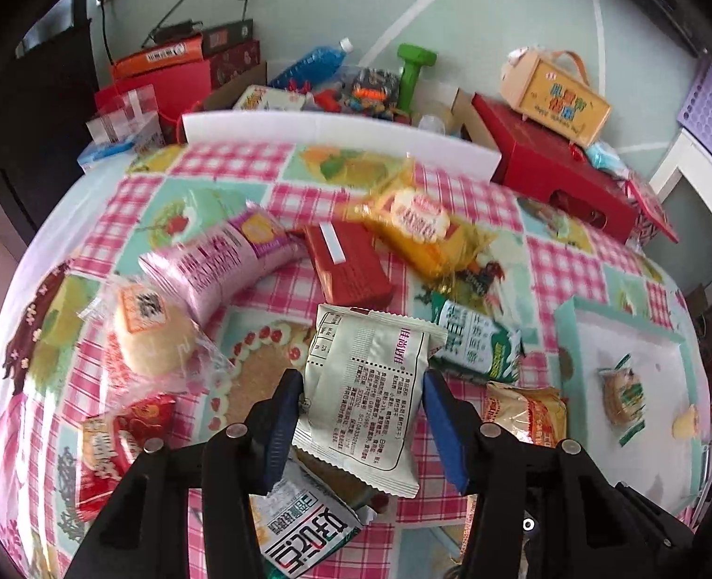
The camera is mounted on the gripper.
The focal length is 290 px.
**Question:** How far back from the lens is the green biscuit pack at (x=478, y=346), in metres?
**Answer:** About 0.164 metres from the camera.

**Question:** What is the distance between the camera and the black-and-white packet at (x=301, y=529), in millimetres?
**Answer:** Somewhere near 96 millimetres.

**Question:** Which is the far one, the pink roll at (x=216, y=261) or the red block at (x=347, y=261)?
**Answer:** The red block lies farther out.

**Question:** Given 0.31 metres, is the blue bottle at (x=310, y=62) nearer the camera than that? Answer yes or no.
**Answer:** no

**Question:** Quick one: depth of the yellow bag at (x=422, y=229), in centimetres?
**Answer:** About 18.3 centimetres.

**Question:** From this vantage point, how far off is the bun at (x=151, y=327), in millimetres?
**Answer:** I'd say 121 millimetres.

